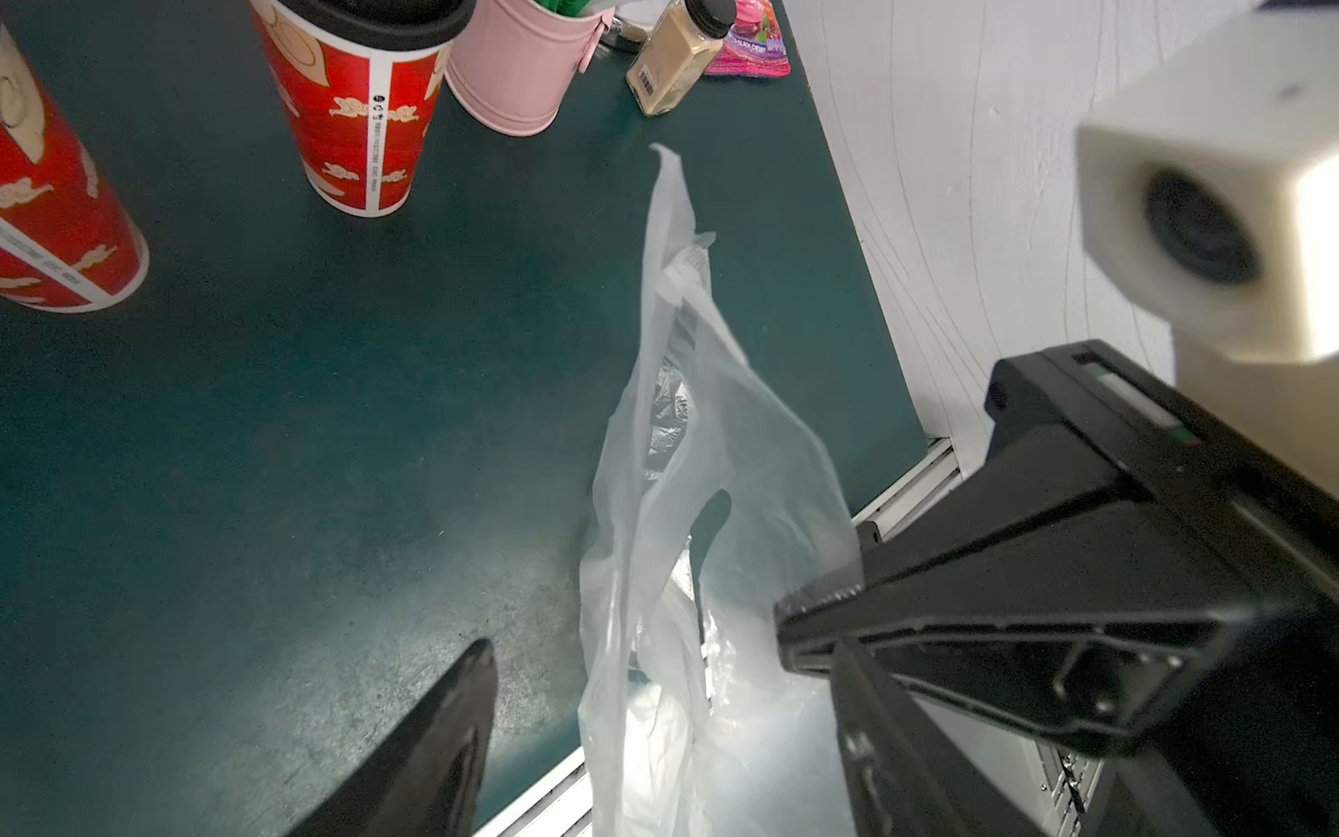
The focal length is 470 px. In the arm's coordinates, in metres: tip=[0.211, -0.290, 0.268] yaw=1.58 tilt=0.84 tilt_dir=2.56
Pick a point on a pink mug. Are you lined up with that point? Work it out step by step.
Pink mug: pixel (523, 50)
Spot straight below the gripper: (460, 558)
Offset right in the picture ≈ 0.002 m
Offset up in the picture ≈ 0.293 m
Picture right, in the arm's axes = (cos(yaw), sin(yaw)) = (cos(1.58), sin(1.58)) = (-0.009, 1.000)
Picture up, in the arm's axes = (-sin(yaw), cos(yaw)) = (-1.000, -0.009)
Move = offset right × picture right + offset up × picture up = 0.002 × (-0.009, 1.000) + 0.293 × (-1.000, -0.009) = (-0.293, -0.001) m
Goal = tip + move = (0.211, -0.290) + (-0.293, -0.001) = (-0.082, -0.291) m
Distance to move = √((-0.293)² + (-0.001)²) = 0.293 m
Lined up (within 0.02 m)? 0.293 ≥ 0.02, so no
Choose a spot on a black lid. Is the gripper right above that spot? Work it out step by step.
Black lid: pixel (429, 27)
Spot straight below the gripper: (460, 558)
Offset right in the picture ≈ -0.051 m
Offset up in the picture ≈ 0.203 m
Picture right, in the arm's axes = (cos(yaw), sin(yaw)) = (cos(1.58), sin(1.58)) = (-0.009, 1.000)
Picture up, in the arm's axes = (-sin(yaw), cos(yaw)) = (-1.000, -0.009)
Move = offset right × picture right + offset up × picture up = -0.051 × (-0.009, 1.000) + 0.203 × (-1.000, -0.009) = (-0.203, -0.053) m
Goal = tip + move = (0.211, -0.290) + (-0.203, -0.053) = (0.008, -0.343) m
Distance to move = √((-0.203)² + (-0.053)²) = 0.210 m
Lined up (within 0.02 m)? 0.210 ≥ 0.02, so no
